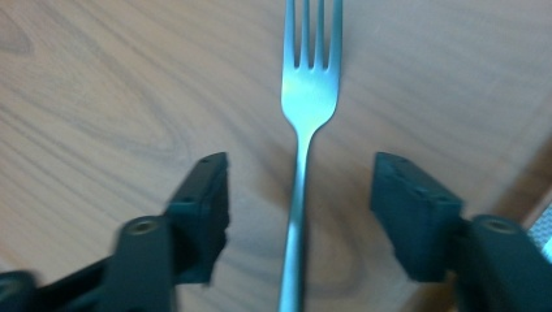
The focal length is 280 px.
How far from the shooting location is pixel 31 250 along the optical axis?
15.1cm

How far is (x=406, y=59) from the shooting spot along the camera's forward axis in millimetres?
113

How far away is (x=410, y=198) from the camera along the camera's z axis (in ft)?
0.24

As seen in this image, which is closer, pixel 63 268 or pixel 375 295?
pixel 375 295

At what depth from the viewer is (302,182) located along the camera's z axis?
0.397 feet

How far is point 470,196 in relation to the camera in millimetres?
109

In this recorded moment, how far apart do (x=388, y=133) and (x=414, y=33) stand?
41 mm

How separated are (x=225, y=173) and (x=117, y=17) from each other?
10.6 cm

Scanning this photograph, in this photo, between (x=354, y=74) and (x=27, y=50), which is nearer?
(x=354, y=74)

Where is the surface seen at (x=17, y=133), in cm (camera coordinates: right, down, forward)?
(-13.8, -1.2, 15.1)

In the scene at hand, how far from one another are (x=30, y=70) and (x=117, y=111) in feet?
0.19

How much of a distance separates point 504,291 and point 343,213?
2.91 inches

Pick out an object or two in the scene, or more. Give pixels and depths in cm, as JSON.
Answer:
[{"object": "fork", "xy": [311, 98], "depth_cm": 11.9}]

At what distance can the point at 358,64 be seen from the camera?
0.382ft

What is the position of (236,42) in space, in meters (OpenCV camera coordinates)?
(-0.018, -0.051, 0.127)

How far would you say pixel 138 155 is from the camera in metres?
0.14

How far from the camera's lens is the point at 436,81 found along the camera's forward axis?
0.11 metres
